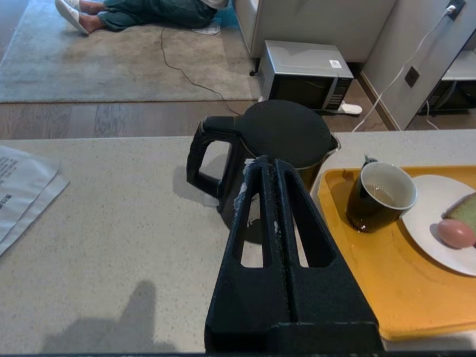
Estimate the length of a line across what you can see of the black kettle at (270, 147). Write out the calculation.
Real size ~ 20.4 cm
Endpoints: (192, 184), (324, 123)
Size in the image = sqrt((324 - 192)**2 + (184 - 123)**2) = 145 px
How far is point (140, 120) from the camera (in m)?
1.76
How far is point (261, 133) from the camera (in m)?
0.39
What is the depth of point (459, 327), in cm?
46.0
